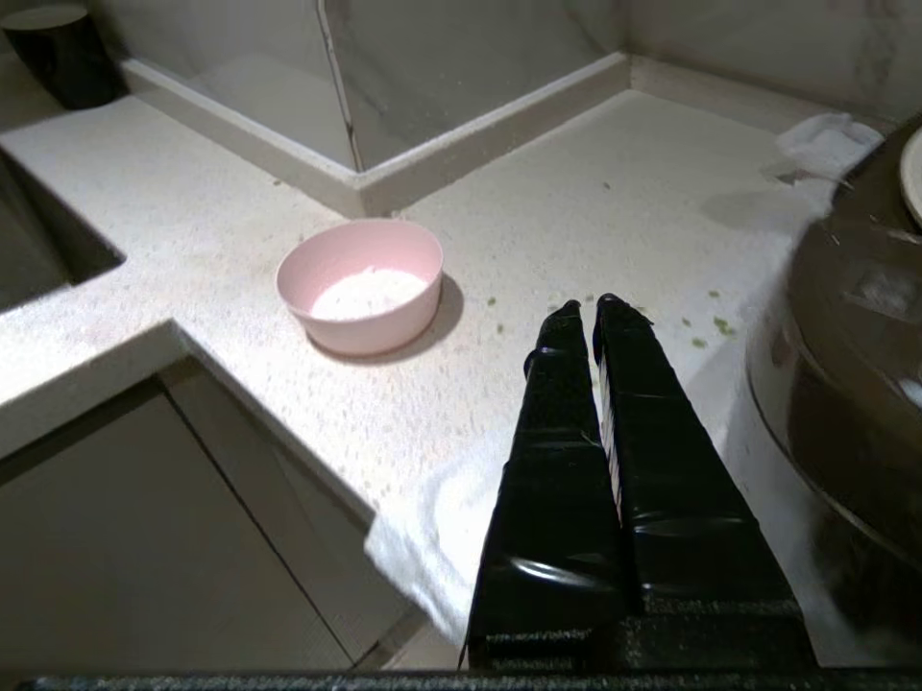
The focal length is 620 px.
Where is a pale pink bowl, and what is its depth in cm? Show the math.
Location: (382, 243)
Edges: (277, 286), (440, 286)
Apparent size = 440 − 277 = 163 px
Physical size ≈ 12.1 cm
Distance = focal length × physical size ÷ apparent size = 620 × 12.1 ÷ 163 = 46.0 cm
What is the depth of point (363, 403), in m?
0.415
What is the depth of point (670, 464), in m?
0.088
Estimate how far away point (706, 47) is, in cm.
70.5
